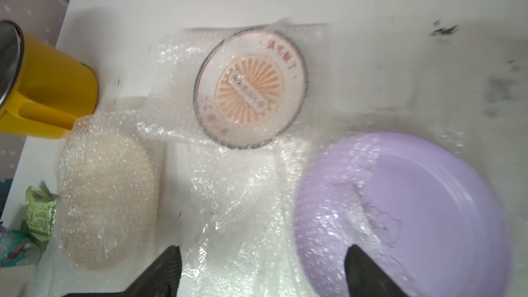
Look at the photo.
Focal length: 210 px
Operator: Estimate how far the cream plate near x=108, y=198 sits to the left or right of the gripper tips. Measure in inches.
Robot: That's 9.6 in left.
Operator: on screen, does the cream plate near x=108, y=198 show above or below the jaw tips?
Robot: In the image, the cream plate near x=108, y=198 is above the jaw tips.
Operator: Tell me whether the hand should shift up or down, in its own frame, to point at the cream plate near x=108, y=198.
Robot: The gripper should go down.
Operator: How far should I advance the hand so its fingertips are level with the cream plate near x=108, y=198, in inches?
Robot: 7.2 in.
